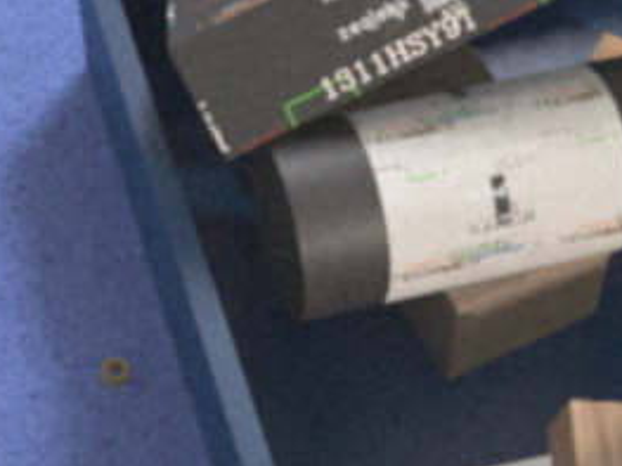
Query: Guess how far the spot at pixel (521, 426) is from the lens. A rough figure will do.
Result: The camera is 1034 millimeters from the spot at pixel (521, 426).
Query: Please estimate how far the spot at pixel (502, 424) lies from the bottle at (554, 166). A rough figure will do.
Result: Roughly 159 millimeters.
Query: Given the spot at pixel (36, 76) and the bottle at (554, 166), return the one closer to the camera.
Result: The bottle at (554, 166) is the nearer one.
